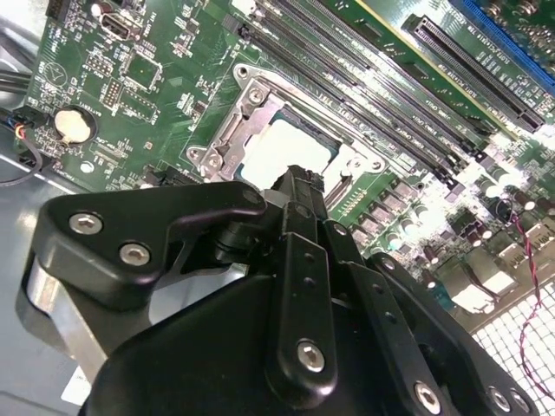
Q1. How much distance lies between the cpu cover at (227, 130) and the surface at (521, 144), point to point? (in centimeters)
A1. approximately 16.9 centimeters

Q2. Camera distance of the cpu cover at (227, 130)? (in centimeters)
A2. approximately 19.2 centimeters

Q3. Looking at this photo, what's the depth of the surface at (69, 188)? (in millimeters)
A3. approximately 217 millimeters

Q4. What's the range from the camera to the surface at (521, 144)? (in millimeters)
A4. approximately 196 millimeters

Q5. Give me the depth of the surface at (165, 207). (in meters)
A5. approximately 0.086 meters

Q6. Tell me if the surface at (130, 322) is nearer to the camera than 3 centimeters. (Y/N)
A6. N

